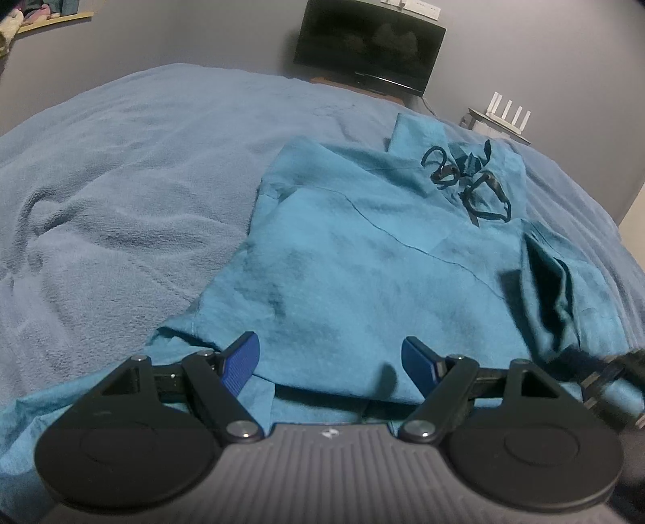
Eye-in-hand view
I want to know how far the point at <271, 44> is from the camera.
Around 1.50 metres.
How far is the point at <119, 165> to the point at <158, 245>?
Around 0.18 metres.
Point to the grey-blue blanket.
<120, 181>
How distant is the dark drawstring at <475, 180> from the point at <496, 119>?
Around 1.50 metres.
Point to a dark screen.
<369, 48>
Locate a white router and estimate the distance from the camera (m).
<504, 121>, 1.51 metres
